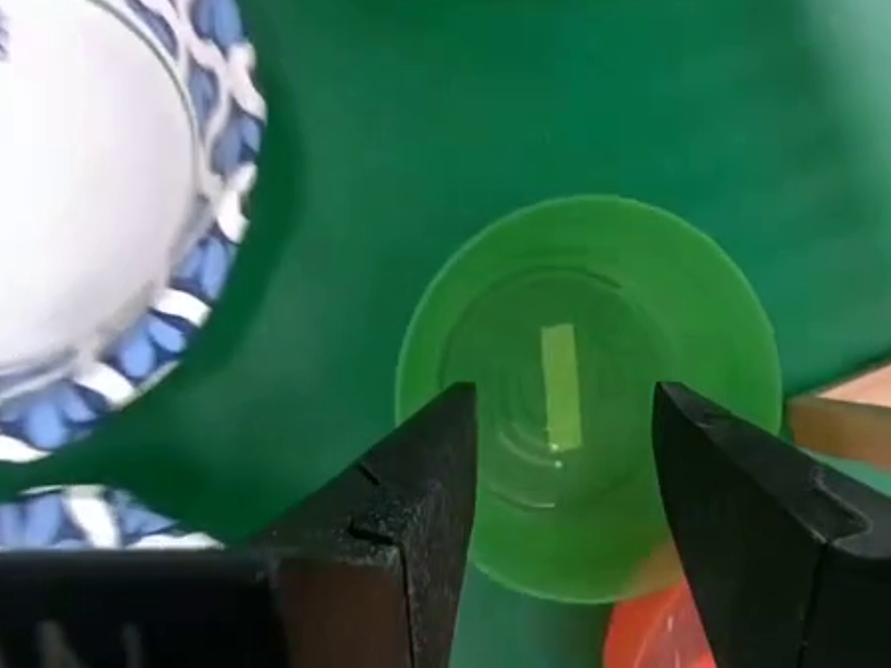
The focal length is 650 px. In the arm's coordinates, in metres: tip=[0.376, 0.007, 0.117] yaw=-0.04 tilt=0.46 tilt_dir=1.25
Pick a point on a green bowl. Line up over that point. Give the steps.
Green bowl: pixel (583, 386)
Where the gripper would land: (505, 391)
Error right in the image: about 0.029 m
Error up in the image: about 0.001 m
Image right, in the arm's axes = (cos(yaw), sin(yaw)) = (cos(-0.04), sin(-0.04)) = (0.999, -0.040)
Image up, in the arm's axes = (-sin(yaw), cos(yaw)) = (0.040, 0.999)
Move = error right * image right + error up * image up = 0.029 * (0.999, -0.040) + 0.001 * (0.040, 0.999) = (0.029, 0.000) m
Goal = tip + move = (0.376, 0.007) + (0.029, 0.000) = (0.405, 0.007) m
Distance to move = sqrt(0.029^2 + 0.000^2) = 0.029 m
Already lined up (within 0.02 m)? 0.029 >= 0.02, so no
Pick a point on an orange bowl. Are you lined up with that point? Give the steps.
Orange bowl: pixel (667, 633)
Where the gripper would land: (505, 391)
Error right in the image: about 0.047 m
Error up in the image: about -0.071 m
Image right, in the arm's axes = (cos(yaw), sin(yaw)) = (cos(-0.04), sin(-0.04)) = (0.999, -0.040)
Image up, in the arm's axes = (-sin(yaw), cos(yaw)) = (0.040, 0.999)
Move = error right * image right + error up * image up = 0.047 * (0.999, -0.040) + (-0.071) * (0.040, 0.999) = (0.044, -0.073) m
Goal = tip + move = (0.376, 0.007) + (0.044, -0.073) = (0.420, -0.066) m
Distance to move = sqrt(0.044^2 + (-0.073)^2) = 0.085 m
Lined up (within 0.02 m)? 0.085 >= 0.02, so no
